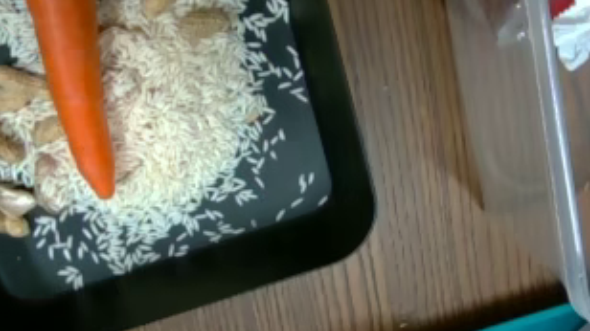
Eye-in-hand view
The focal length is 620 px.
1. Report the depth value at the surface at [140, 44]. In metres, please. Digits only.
0.26
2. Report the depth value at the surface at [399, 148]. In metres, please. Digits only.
0.31
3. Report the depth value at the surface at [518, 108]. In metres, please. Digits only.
0.24
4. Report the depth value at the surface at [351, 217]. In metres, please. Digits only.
0.29
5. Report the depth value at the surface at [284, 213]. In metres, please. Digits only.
0.30
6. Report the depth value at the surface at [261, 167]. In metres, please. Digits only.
0.30
